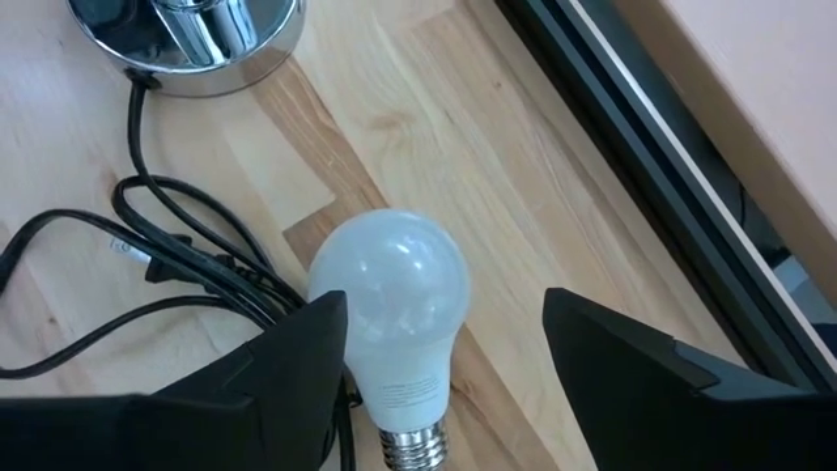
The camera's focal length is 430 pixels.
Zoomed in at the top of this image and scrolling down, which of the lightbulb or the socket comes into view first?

The socket

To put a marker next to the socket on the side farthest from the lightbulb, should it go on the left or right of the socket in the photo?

Left

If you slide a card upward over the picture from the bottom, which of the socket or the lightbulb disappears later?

The socket

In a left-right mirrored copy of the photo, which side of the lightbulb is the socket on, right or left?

Right

